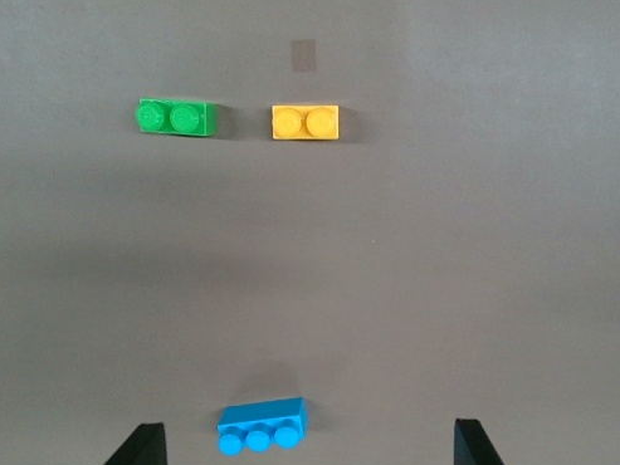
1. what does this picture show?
a few toy building bricks spread out on a plain flat surface, with the dark tips of a gripper at the bottom edge.
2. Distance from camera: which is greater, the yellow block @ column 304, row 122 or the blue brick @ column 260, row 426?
the blue brick
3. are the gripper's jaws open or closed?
the jaws are open, with a wide gap between them.
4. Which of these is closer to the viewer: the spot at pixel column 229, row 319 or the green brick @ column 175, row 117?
the green brick @ column 175, row 117
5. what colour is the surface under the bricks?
it's a greyish brown.
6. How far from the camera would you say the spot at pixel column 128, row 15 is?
49.1 cm
